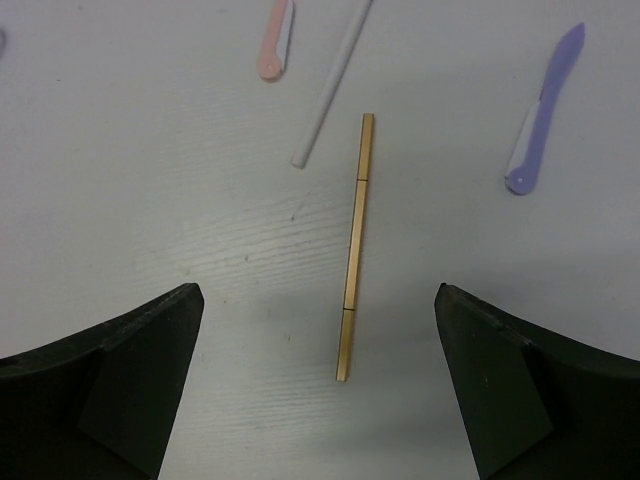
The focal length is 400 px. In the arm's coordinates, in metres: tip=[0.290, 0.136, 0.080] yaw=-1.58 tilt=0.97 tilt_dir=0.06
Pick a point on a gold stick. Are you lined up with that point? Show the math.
Gold stick: pixel (367, 119)
Going straight down, the gripper lands at: (332, 289)
Gap right in the image ≈ 0.021 m
Gap up in the image ≈ 0.098 m
Image right, in the arm's axes = (cos(yaw), sin(yaw)) = (cos(-1.58), sin(-1.58)) = (-0.009, -1.000)
Image up, in the arm's axes = (-sin(yaw), cos(yaw)) = (1.000, -0.009)
Move = gap right * image right + gap up * image up = 0.021 * (-0.009, -1.000) + 0.098 * (1.000, -0.009) = (0.098, -0.022) m
New position = tip + move = (0.290, 0.136) + (0.098, -0.022) = (0.388, 0.114) m
Distance to move = sqrt(0.098^2 + (-0.022)^2) = 0.100 m
Lined up (within 0.02 m)? 0.100 >= 0.02, so no
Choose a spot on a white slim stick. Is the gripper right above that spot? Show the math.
White slim stick: pixel (338, 67)
Going straight down, the gripper lands at: (332, 289)
Gap right in the image ≈ 0.005 m
Gap up in the image ≈ 0.132 m
Image right, in the arm's axes = (cos(yaw), sin(yaw)) = (cos(-1.58), sin(-1.58)) = (-0.009, -1.000)
Image up, in the arm's axes = (-sin(yaw), cos(yaw)) = (1.000, -0.009)
Move = gap right * image right + gap up * image up = 0.005 * (-0.009, -1.000) + 0.132 * (1.000, -0.009) = (0.132, -0.006) m
New position = tip + move = (0.290, 0.136) + (0.132, -0.006) = (0.422, 0.130) m
Distance to move = sqrt(0.132^2 + (-0.006)^2) = 0.132 m
Lined up (within 0.02 m)? 0.132 >= 0.02, so no
